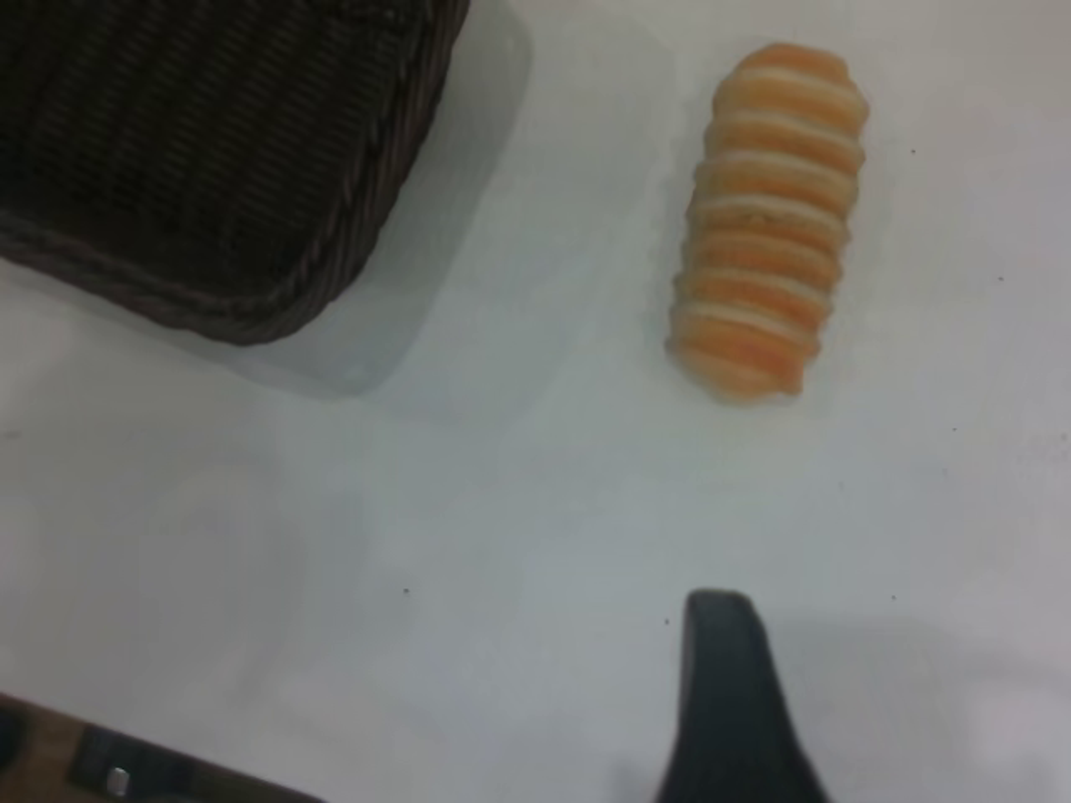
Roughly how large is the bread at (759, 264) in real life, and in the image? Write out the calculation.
Physical span ≈ 14.8 cm
Edge pixels: (733, 399), (803, 48)
Apparent span = √((803 - 733)² + (399 - 48)²) = 358 px
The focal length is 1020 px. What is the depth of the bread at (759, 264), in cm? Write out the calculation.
Depth = focal length · physical span / apparent span = 1020 · 14.8 / 358 = 42.2 cm
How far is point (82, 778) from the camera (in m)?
0.416
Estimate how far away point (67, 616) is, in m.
0.432
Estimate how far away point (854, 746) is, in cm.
38.6
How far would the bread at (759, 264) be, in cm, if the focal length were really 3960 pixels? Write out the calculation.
Depth = focal length · physical span / apparent span = 3960 · 14.8 / 358 = 163.7 cm
